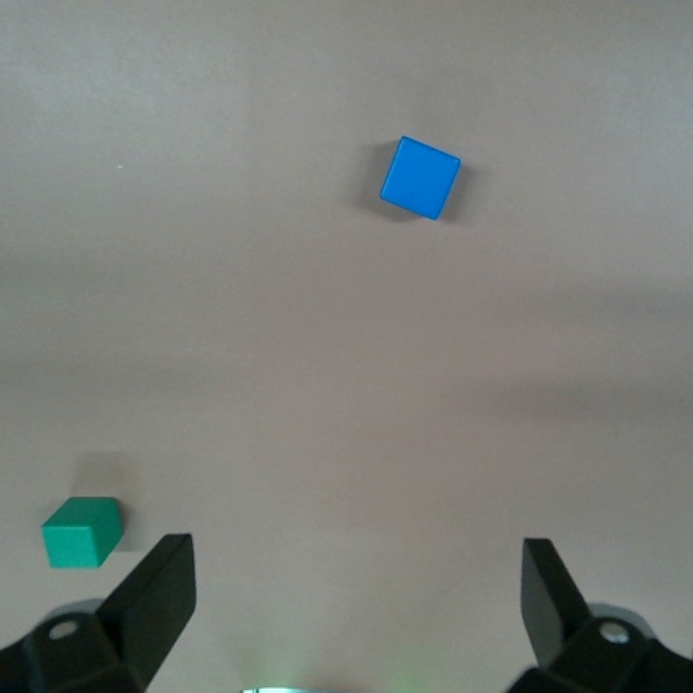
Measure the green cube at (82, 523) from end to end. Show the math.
Physical size: about 6.9 cm
Edge pixels: (82, 497), (82, 568)
Apparent size = 568 - 497 = 71 px
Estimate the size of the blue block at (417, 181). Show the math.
Physical size: about 4.9 cm
Edge pixels: (407, 208), (431, 148)
Apparent size = sqrt((431 - 407)^2 + (208 - 148)^2) = 65 px
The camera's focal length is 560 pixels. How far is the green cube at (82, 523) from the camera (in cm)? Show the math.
Distance = focal length * physical size / apparent size = 560 * 6.9 / 71 = 54.4 cm
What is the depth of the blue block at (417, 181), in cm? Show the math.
Distance = focal length * physical size / apparent size = 560 * 4.9 / 65 = 42.2 cm
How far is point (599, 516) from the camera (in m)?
0.587
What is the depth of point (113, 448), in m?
0.556
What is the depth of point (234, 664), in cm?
64.8
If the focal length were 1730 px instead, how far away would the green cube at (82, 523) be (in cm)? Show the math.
Distance = focal length * physical size / apparent size = 1730 * 6.9 / 71 = 168.1 cm
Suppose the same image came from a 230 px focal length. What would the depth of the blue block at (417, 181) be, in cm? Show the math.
Distance = focal length * physical size / apparent size = 230 * 4.9 / 65 = 17.3 cm
